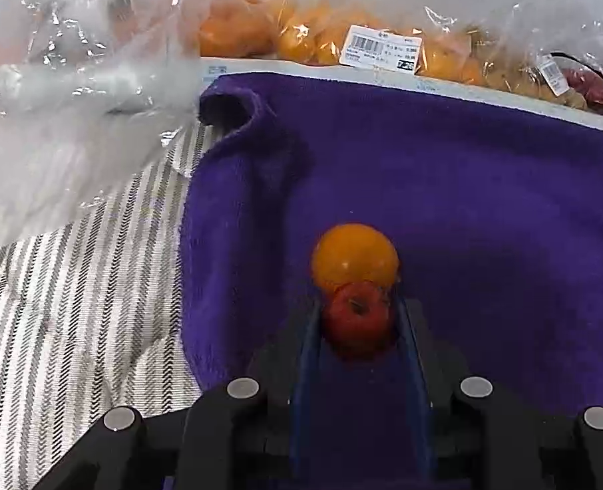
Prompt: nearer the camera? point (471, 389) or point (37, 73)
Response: Point (471, 389).

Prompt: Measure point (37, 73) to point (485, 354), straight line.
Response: Approximately 23.9 centimeters.

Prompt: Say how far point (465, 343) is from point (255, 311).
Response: Approximately 8.9 centimeters.

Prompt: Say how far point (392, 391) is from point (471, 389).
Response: Approximately 7.6 centimeters.

